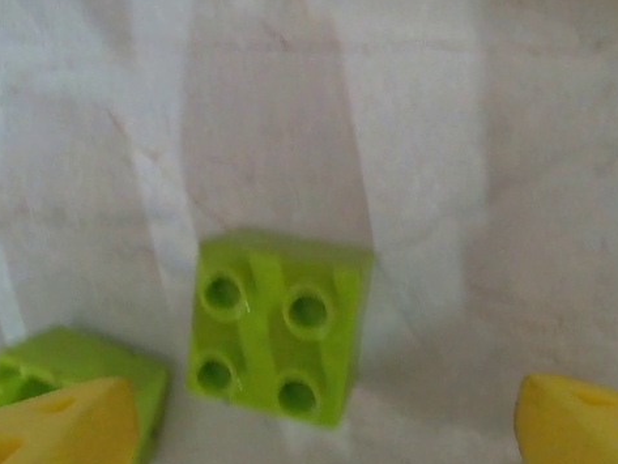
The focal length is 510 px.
(1) Camera distance of the surface at column 250, row 458?
A. 21.2 inches
B. 44.2 inches
C. 10.2 inches
D. 4.9 inches
Solution: D
(2) Camera distance of the surface at column 5, row 298?
A. 9.8 inches
B. 5.3 inches
Solution: B
(3) Camera distance of the surface at column 229, row 49?
A. 2.9 inches
B. 6.5 inches
C. 1.9 inches
D. 4.3 inches
Solution: D
(4) Camera distance of the surface at column 280, row 15?
A. 8.3 inches
B. 4.2 inches
C. 16.6 inches
Solution: B
